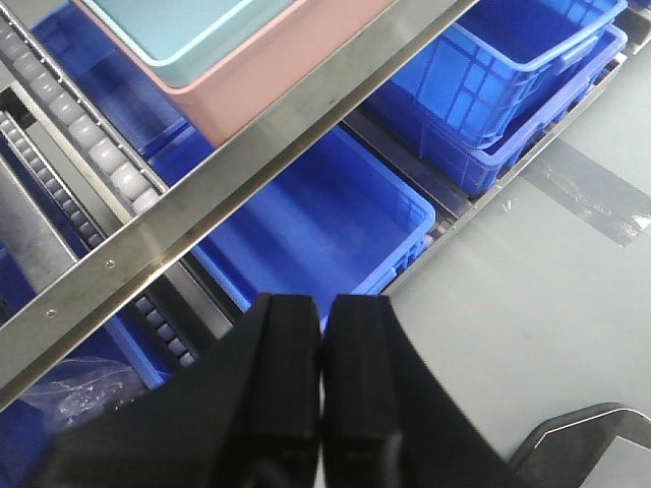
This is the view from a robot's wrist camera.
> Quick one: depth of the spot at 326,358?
0.098 meters
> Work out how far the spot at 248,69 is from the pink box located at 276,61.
0.028 meters
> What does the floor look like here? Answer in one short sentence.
The floor is smooth and grey.
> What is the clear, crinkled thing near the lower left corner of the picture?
Clear plastic wrap or bag
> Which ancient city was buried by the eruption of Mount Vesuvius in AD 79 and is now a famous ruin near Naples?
Pompeii
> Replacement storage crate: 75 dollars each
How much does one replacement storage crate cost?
75 dollars
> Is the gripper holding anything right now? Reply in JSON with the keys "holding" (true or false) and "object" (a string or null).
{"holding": false, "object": null}
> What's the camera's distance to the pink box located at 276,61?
0.395 meters
